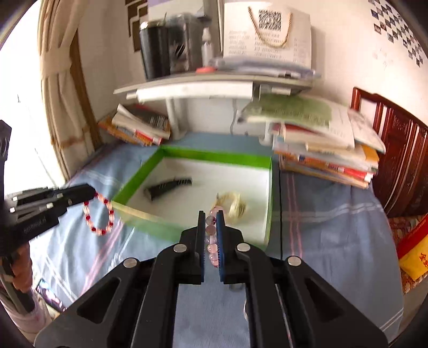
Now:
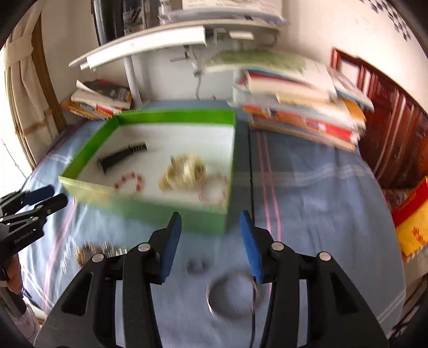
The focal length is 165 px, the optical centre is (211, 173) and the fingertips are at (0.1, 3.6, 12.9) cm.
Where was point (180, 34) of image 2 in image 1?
[232, 88]
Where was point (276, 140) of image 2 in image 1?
[302, 182]
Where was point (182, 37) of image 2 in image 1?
[233, 90]
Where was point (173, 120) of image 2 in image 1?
[216, 159]
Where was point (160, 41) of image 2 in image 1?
[212, 91]
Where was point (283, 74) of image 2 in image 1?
[313, 128]
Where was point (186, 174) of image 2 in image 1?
[231, 211]
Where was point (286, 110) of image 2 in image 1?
[312, 157]
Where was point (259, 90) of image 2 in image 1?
[291, 140]
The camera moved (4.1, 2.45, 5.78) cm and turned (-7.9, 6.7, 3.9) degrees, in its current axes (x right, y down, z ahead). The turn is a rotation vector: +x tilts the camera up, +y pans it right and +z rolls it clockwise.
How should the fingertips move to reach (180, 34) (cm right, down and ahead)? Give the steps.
In image 1: (232, 88)
Lens distortion: too large to triangulate
Depth ≈ 17.8 cm
Right of the camera ≈ -4.6 cm
Down from the camera ≈ -20.8 cm
From the fingertips = (right, down, depth) − fingertips = (-4.6, -20.8, 17.8) − (0.1, 3.6, 12.9) = (-4.7, -24.4, 4.9) cm
Is that point where the fingertips would close? no
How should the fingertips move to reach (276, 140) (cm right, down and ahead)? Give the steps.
In image 1: (302, 182)
Lens distortion: too large to triangulate
Depth ≈ 32.1 cm
Right of the camera ≈ 13.5 cm
Down from the camera ≈ -6.9 cm
From the fingertips = (right, down, depth) − fingertips = (13.5, -6.9, 32.1) − (0.1, 3.6, 12.9) = (13.4, -10.5, 19.2) cm
Is that point where the fingertips would close? no
